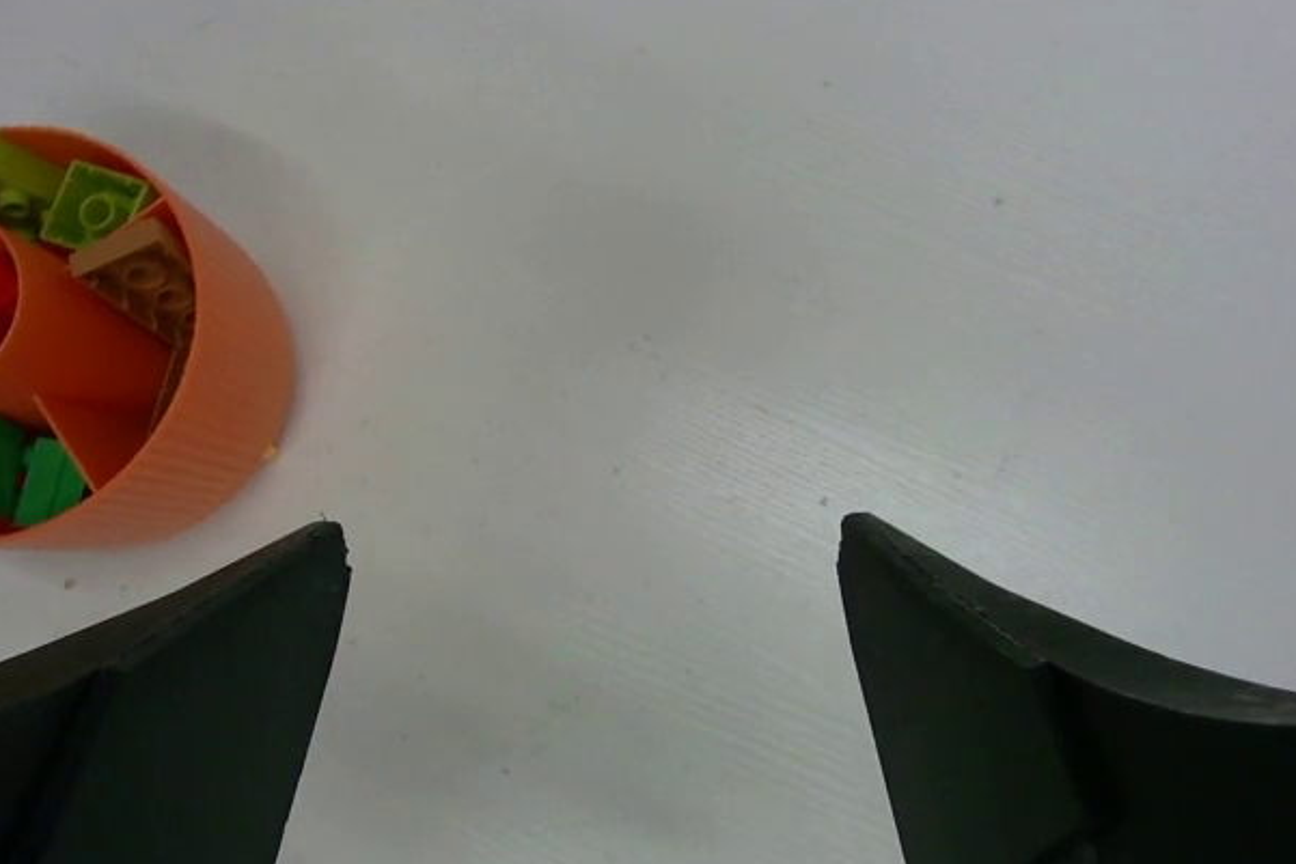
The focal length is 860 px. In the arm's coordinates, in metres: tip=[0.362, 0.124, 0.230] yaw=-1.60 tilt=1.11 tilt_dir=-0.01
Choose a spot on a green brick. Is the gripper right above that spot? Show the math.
Green brick: at (52, 485)
Going straight down, the gripper lands at: (641, 590)
Gap right in the image ≈ -0.210 m
Gap up in the image ≈ 0.037 m
Image right, in the arm's axes = (cos(yaw), sin(yaw)) = (cos(-1.60), sin(-1.60)) = (-0.029, -1.000)
Image up, in the arm's axes = (-sin(yaw), cos(yaw)) = (1.000, -0.029)
Move = gap right · image right + gap up · image up = -0.210 · (-0.029, -1.000) + 0.037 · (1.000, -0.029) = (0.043, 0.209) m
Goal = tip + move = (0.362, 0.124) + (0.043, 0.209) = (0.405, 0.333) m
Distance to move = √(0.043² + 0.209²) = 0.213 m
Lined up (within 0.02 m)? 0.213 ≥ 0.02, so no
